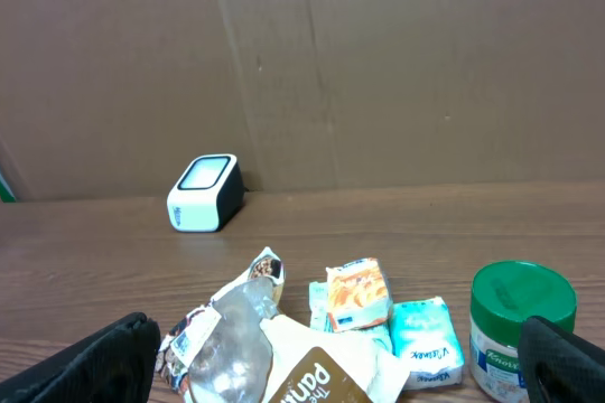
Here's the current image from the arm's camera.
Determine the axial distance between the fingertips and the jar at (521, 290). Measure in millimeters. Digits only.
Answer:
125
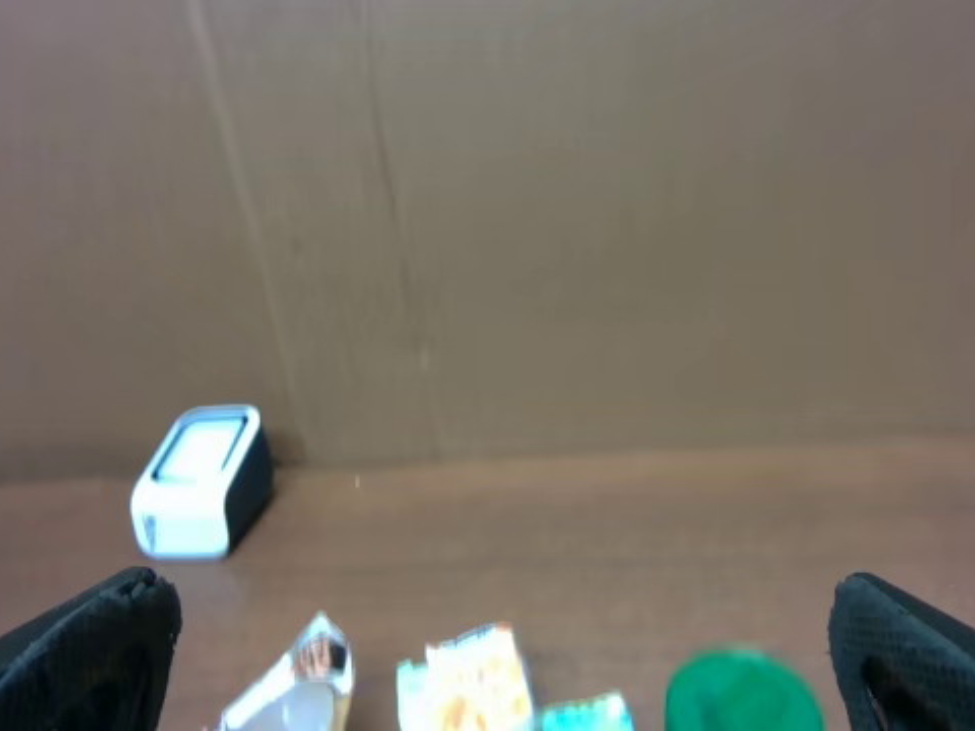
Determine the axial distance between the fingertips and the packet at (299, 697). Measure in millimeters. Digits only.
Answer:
161
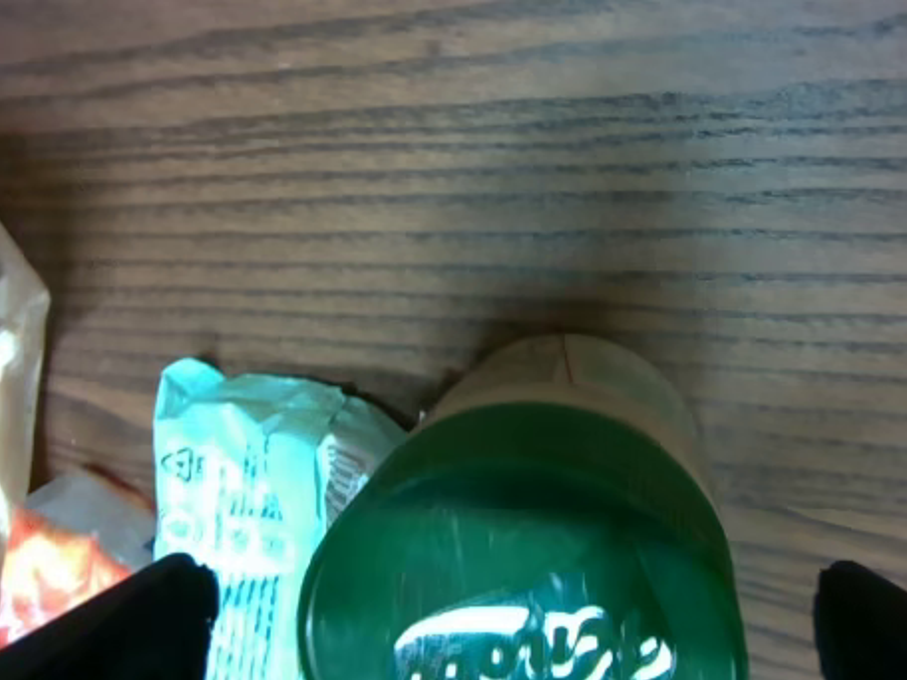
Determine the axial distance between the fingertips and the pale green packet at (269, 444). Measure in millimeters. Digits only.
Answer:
67
